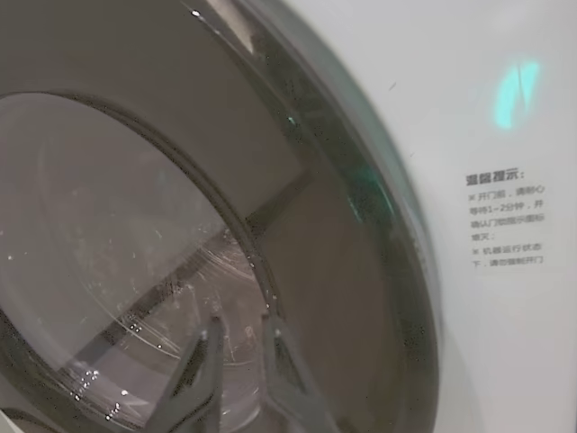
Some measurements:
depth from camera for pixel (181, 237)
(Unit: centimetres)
30.0 cm.
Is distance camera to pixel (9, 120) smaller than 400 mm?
Yes.
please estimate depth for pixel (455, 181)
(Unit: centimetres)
21.7 cm.
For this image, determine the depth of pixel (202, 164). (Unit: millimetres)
222 mm.
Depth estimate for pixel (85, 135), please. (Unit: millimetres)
290 mm.
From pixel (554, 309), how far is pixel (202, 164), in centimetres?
18.7 cm.
